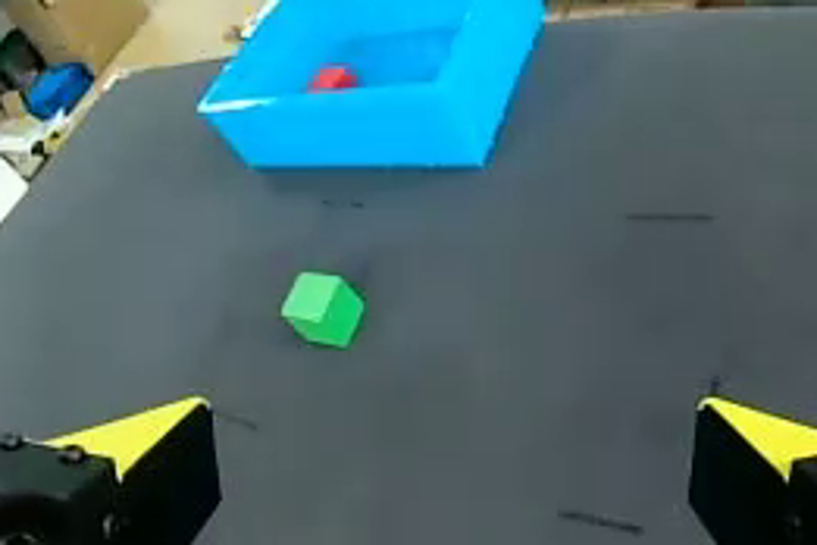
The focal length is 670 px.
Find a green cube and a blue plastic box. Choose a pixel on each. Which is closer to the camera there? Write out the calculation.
Green cube: at (320, 308), depth ≈ 34.9 cm
Blue plastic box: at (433, 29), depth ≈ 54.5 cm
Compare the depths: 34.9 < 54.5
Closer to the camera: green cube
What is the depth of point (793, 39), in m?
0.389
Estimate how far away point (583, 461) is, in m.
0.267
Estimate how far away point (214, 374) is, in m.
0.383
